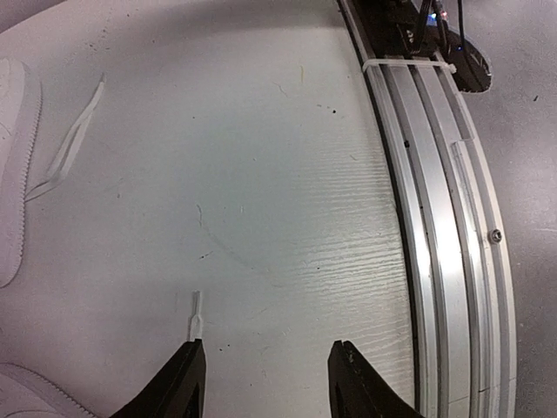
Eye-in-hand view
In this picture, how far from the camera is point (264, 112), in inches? 9.4in
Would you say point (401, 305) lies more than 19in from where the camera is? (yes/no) No
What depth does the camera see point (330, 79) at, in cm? 24.6cm
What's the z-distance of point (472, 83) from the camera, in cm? 23.2cm
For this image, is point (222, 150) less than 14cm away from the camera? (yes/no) No
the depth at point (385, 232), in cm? 20.7cm
